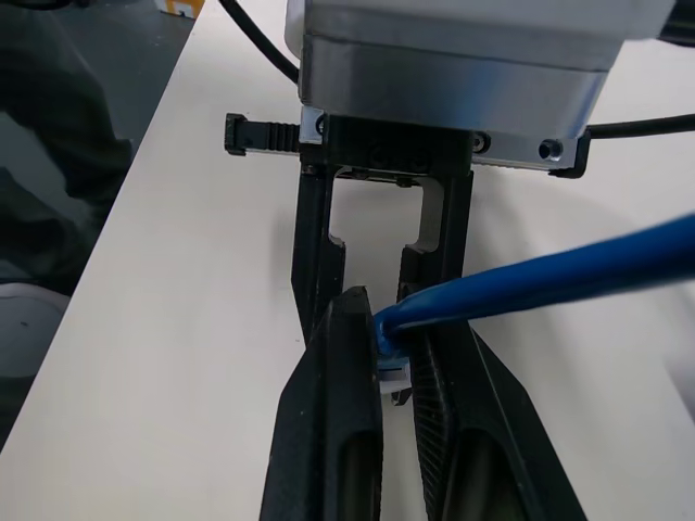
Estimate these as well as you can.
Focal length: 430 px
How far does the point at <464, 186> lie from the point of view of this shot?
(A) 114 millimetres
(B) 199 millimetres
A
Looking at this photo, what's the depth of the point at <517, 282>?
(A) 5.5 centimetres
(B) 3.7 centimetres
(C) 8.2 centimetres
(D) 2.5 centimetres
A
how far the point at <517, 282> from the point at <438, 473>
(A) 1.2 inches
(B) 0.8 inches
A
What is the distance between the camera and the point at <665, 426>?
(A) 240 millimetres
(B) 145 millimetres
B
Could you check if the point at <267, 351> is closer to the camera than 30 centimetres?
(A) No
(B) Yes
B
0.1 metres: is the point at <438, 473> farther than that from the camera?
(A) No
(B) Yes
A
